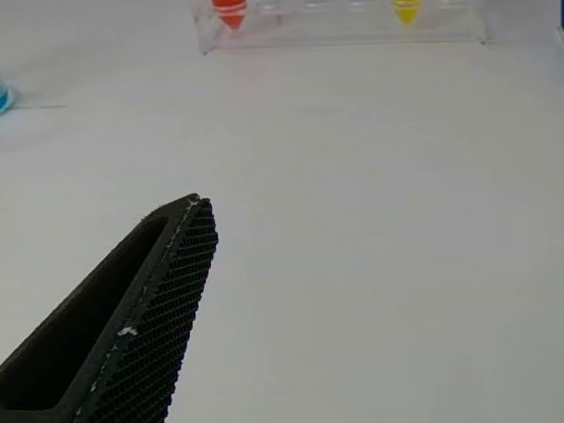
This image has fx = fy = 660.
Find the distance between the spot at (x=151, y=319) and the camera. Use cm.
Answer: about 10.2 cm
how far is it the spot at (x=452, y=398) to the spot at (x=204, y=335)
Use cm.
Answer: about 11.2 cm
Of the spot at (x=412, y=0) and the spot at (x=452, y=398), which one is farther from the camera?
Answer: the spot at (x=412, y=0)
